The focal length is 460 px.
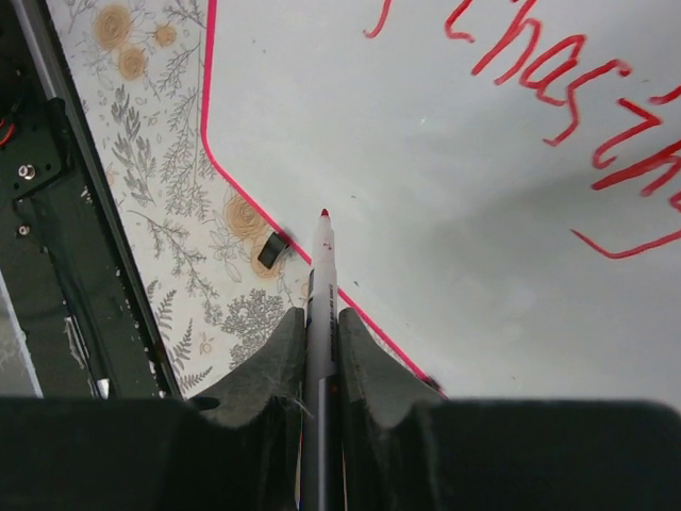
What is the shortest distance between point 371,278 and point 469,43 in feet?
0.522

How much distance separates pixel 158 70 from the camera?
39.2 cm

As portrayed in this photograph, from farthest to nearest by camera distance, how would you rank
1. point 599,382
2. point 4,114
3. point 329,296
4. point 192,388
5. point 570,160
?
point 4,114, point 192,388, point 599,382, point 570,160, point 329,296

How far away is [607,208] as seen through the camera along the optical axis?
0.170m

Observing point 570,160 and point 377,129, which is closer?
point 570,160

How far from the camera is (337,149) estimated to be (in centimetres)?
25.1

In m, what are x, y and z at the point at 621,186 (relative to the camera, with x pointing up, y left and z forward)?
(0.024, -0.098, 0.163)

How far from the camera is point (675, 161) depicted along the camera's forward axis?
5.81 inches

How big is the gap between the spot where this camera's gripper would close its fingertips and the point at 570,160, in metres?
0.107

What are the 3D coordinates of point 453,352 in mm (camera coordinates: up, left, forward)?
(-60, -69, 282)

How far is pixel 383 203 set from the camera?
0.822ft

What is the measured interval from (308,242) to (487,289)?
13.7cm

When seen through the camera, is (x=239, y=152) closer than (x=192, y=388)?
Yes

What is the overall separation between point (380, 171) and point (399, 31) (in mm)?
70

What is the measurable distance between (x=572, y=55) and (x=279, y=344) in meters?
0.130

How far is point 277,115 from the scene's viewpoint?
0.270 meters

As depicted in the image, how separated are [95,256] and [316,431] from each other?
377 millimetres

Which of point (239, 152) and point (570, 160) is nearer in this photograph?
point (570, 160)

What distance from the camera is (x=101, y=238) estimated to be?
402 millimetres

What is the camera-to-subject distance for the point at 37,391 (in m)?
0.416

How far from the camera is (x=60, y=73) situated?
1.373 ft

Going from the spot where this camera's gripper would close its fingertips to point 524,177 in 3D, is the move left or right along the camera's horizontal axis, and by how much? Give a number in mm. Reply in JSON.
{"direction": "right", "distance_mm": 79}

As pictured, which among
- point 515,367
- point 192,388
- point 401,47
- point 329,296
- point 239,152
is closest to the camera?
point 329,296

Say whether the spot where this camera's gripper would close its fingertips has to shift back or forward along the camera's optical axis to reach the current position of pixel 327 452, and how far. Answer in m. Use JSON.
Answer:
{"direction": "back", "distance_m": 0.057}

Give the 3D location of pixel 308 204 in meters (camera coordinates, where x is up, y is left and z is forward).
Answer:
(0.033, 0.021, 0.300)

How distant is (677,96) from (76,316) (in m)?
0.444

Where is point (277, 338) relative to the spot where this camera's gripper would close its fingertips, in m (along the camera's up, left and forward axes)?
(-0.001, 0.010, -0.035)
